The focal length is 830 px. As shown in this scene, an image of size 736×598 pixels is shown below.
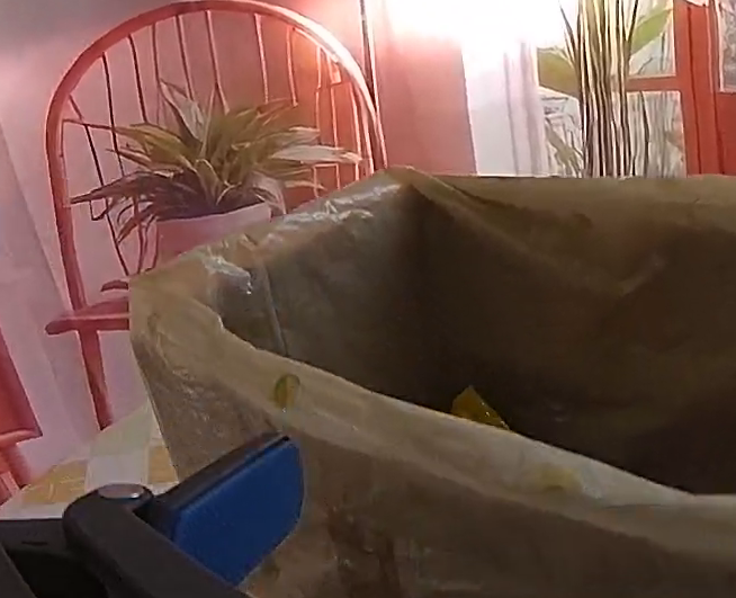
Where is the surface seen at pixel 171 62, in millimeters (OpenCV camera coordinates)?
(-234, -262, 922)

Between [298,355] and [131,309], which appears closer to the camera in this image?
[131,309]

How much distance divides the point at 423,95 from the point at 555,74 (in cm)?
16.7

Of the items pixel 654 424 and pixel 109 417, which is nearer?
pixel 654 424

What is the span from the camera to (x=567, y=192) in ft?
1.287

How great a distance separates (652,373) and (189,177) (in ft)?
2.323

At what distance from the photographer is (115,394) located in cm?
108.3

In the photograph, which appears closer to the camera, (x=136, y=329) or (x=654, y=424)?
(x=136, y=329)

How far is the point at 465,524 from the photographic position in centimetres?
22.0

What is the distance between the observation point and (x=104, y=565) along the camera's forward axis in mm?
82

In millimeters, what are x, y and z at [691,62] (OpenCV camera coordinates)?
(412, -307, 996)

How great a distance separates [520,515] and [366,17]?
0.820 m

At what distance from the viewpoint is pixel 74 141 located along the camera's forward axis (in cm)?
94.4

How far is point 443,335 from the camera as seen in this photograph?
47.1 centimetres

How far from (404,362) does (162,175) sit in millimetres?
608

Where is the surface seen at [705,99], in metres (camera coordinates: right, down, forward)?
(0.438, -0.263, 1.018)

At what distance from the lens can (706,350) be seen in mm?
369

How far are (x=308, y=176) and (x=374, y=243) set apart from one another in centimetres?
58.1

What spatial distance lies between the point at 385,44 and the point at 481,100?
0.454ft

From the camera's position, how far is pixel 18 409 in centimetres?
106.0

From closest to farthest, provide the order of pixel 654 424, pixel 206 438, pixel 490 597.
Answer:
pixel 490 597 → pixel 206 438 → pixel 654 424

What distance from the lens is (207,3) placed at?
90.0 cm

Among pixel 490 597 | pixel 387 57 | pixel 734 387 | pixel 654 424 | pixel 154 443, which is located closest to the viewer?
pixel 490 597
